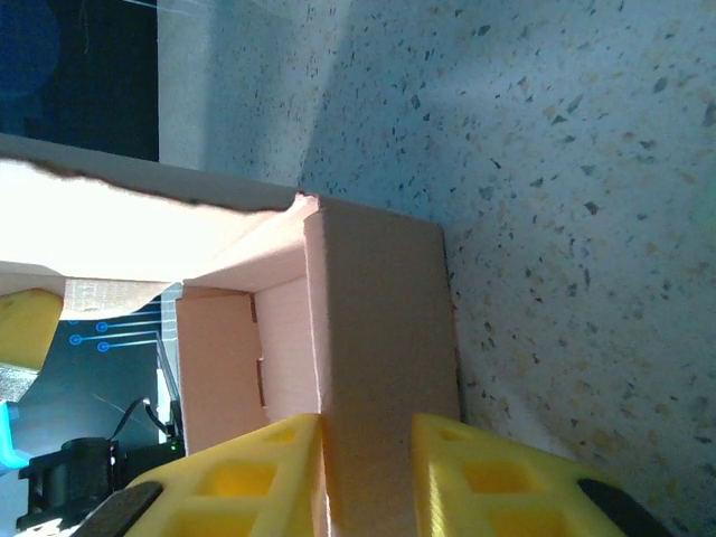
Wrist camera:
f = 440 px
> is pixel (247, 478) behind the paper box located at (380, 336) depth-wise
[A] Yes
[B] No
[B] No
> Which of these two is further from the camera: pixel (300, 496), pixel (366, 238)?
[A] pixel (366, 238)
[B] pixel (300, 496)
[A] pixel (366, 238)
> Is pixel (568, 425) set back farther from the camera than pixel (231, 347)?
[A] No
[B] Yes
[A] No
